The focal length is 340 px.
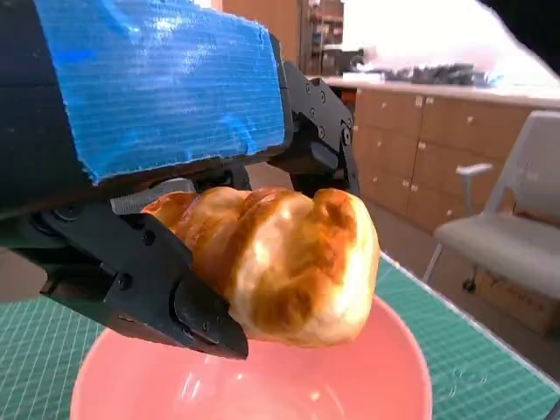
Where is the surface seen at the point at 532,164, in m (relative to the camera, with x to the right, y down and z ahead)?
(0.994, -0.189, 1.332)

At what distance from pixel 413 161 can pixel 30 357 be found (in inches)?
88.83

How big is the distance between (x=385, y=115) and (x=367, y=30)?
1.069 m

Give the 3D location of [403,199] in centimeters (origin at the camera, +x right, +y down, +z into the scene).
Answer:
(85.3, -8.9, 234.3)

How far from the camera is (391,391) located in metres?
0.217

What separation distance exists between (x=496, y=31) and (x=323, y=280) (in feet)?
8.448

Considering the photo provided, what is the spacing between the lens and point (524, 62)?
192.6 cm

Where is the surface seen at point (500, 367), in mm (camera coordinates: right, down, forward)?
(200, 140, 307)

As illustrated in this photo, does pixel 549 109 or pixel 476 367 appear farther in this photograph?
pixel 549 109

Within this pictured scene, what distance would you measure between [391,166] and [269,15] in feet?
6.805

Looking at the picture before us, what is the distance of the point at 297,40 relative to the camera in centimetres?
345.3

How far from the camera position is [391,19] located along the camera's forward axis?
107.23 inches

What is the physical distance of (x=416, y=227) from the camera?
7.405 feet

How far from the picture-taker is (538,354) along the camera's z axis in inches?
51.07

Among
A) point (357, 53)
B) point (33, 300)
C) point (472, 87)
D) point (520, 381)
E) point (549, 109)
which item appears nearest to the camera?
point (520, 381)

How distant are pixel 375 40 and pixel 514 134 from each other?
5.584ft

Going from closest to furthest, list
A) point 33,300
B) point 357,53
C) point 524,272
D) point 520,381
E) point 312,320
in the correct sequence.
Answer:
point 312,320 < point 520,381 < point 33,300 < point 524,272 < point 357,53

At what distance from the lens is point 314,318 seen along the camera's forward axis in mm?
100

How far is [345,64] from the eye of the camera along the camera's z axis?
313.2 centimetres

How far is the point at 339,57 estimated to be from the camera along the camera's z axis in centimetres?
317.3

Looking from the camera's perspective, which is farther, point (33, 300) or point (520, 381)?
point (33, 300)

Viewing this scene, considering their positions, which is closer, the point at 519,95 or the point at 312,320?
the point at 312,320

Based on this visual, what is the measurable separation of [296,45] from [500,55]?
6.537 feet
